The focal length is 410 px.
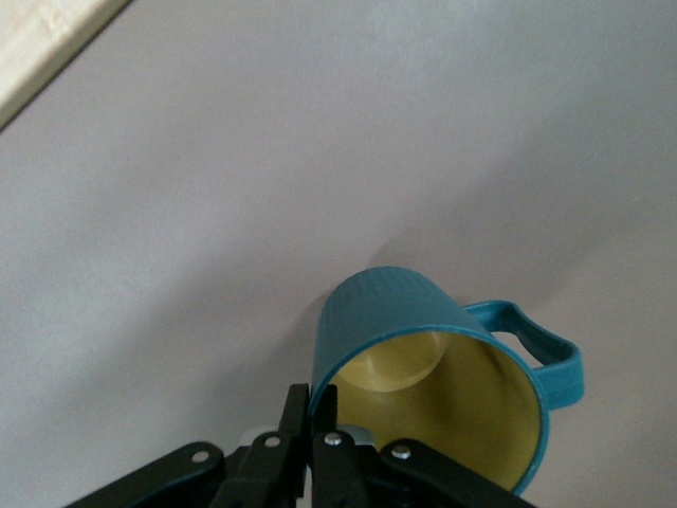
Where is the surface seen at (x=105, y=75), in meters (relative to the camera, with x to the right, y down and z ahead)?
(-0.137, -0.105, 0.235)

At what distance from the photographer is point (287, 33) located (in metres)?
0.232

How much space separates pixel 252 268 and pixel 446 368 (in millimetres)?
134

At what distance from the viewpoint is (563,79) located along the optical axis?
237mm

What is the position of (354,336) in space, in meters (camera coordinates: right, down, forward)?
(0.005, 0.026, 0.135)

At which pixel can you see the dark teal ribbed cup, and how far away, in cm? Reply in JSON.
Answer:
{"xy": [403, 308], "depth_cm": 14.7}

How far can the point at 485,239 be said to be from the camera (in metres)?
0.260

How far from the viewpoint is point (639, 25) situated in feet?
0.753

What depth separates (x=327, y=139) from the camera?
9.69 inches

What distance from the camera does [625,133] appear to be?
244 millimetres

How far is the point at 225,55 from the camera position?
23.5cm

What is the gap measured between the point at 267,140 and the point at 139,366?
0.176 meters

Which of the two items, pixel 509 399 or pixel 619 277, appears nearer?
pixel 509 399

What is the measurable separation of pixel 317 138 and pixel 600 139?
171 mm

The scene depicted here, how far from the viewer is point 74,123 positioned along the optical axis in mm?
241

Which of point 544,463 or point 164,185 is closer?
point 164,185

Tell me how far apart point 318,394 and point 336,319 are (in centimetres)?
3.9
